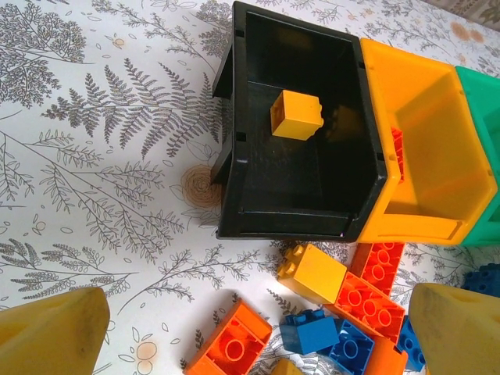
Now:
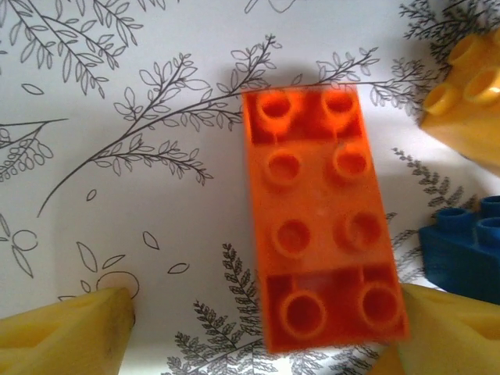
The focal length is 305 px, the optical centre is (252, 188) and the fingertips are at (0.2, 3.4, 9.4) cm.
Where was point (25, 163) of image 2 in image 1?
[117, 290]
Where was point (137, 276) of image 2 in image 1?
[156, 345]
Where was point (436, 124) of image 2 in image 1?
[282, 279]
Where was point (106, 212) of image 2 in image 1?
[147, 313]
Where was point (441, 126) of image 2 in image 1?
[282, 280]
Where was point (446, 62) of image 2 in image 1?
[285, 255]
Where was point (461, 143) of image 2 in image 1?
[291, 287]
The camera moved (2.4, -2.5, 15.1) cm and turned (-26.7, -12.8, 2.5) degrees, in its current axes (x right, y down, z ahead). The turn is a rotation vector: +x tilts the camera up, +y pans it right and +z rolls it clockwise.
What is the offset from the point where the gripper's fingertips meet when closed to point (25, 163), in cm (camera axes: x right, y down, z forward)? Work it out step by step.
In image 1: (117, 290)
Lens distortion: small
With the camera's turn undone = (117, 290) rotated by (26.7, 12.8, -2.5) degrees = (198, 145)
Shift in x = 198 - 25 = 173 px
Pixels from centre = 198 - 252 = -54 px
Depth = (focal length × move right - pixels from centre × move ahead) / shift = (305 × 2.4 - (-54) × 15.1) / 173 = (732 - (-815.4)) / 173 = 1547.4 / 173 = 8.9 cm
Right of the camera = (x - centre x) × depth / focal length = (25 - 252) × 8.9 / 305 = -6.6 cm
Down from the camera = (y - centre y) × depth / focal length = (163 - 188) × 8.9 / 305 = -0.7 cm
From the fingertips = (right, down, depth) - fingertips = (-6.6, -0.7, 8.9) - (0.2, 3.4, 9.4) = (-6.8, -4.1, -0.5) cm
Between the fingers? no
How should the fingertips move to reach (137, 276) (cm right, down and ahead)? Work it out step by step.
In image 1: (156, 345)
Lens distortion: small
With the camera's turn undone = (156, 345) rotated by (26.7, 12.8, -2.5) degrees = (237, 190)
Shift in x = 237 - 137 = 100 px
Pixels from centre = 237 - 252 = -15 px
Depth = (focal length × move right - pixels from centre × move ahead) / shift = (305 × 2.4 - (-15) × 15.1) / 100 = (732 - (-226.5)) / 100 = 958.5 / 100 = 9.6 cm
Right of the camera = (x - centre x) × depth / focal length = (137 - 252) × 9.6 / 305 = -3.6 cm
Down from the camera = (y - centre y) × depth / focal length = (276 - 188) × 9.6 / 305 = 2.8 cm
From the fingertips = (right, down, depth) - fingertips = (-3.6, 2.8, 9.6) - (0.2, 3.4, 9.4) = (-3.8, -0.6, 0.2) cm
Between the fingers? maybe
